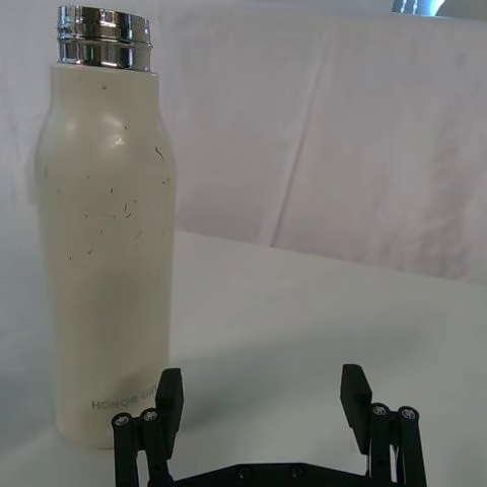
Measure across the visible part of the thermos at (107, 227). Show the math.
Physical size ≈ 6.1 cm
Endpoints: (41, 227), (174, 227)
Apparent size = 174 - 41 = 133 px
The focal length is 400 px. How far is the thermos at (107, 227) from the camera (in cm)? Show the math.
Distance from the camera = focal length · physical size / apparent size = 400 · 6.1 / 133 = 18.3 cm
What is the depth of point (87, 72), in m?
0.16
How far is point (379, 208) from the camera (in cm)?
55.3
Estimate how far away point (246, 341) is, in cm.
34.4
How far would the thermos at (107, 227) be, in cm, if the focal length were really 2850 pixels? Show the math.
Distance from the camera = focal length · physical size / apparent size = 2850 · 6.1 / 133 = 130.7 cm
